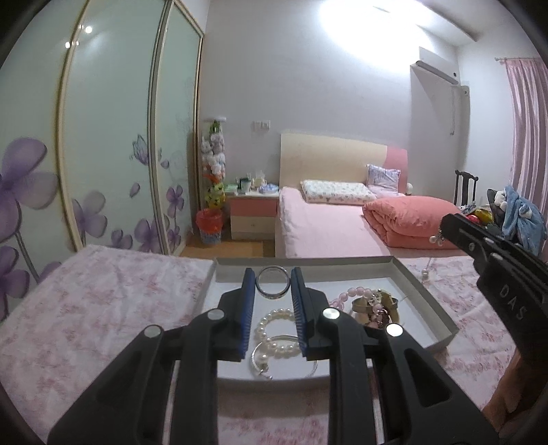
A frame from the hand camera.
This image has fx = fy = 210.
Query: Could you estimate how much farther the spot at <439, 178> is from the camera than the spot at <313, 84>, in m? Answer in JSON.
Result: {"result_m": 0.31}
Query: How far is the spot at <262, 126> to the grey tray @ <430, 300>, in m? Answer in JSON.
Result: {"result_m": 2.06}
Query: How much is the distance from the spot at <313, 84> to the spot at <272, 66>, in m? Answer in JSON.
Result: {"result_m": 0.46}
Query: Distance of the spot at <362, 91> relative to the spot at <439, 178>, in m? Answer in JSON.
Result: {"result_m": 1.51}
